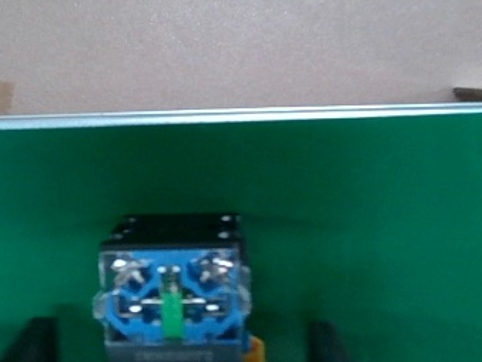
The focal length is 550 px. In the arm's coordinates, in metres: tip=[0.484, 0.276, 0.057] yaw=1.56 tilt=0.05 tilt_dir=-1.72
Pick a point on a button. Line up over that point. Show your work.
Button: at (171, 319)
Going straight down, the gripper lands at: (185, 344)
Offset right in the image ≈ 0.002 m
Offset up in the image ≈ 0.023 m
Image right, in the arm's axes = (cos(yaw), sin(yaw)) = (cos(1.56), sin(1.56)) = (0.011, 1.000)
Image up, in the arm's axes = (-sin(yaw), cos(yaw)) = (-1.000, 0.011)
Move = offset right · image right + offset up · image up = 0.002 · (0.011, 1.000) + 0.023 · (-1.000, 0.011) = (-0.023, 0.002) m
New position = tip + move = (0.484, 0.276) + (-0.023, 0.002) = (0.461, 0.278) m
Length of the move = √((-0.023)² + 0.002²) = 0.023 m
Lined up to begin with (within 0.02 m)? 0.023 ≥ 0.02, so no
